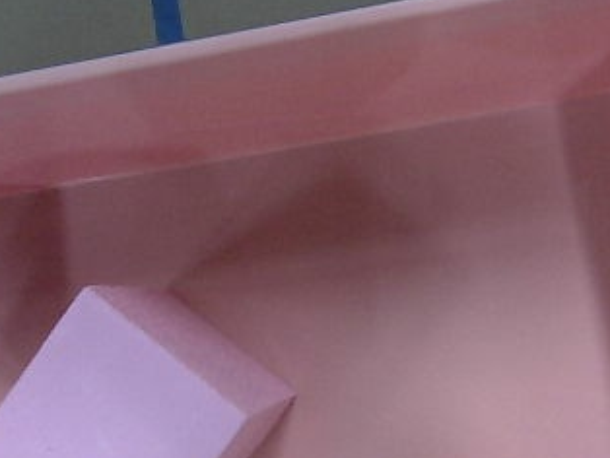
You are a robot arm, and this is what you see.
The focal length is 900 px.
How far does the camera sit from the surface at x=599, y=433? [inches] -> 11.3 inches.
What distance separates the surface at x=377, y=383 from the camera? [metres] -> 0.303 metres.
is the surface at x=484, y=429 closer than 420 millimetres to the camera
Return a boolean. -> True
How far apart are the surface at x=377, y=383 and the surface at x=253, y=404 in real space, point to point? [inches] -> 2.1 inches.
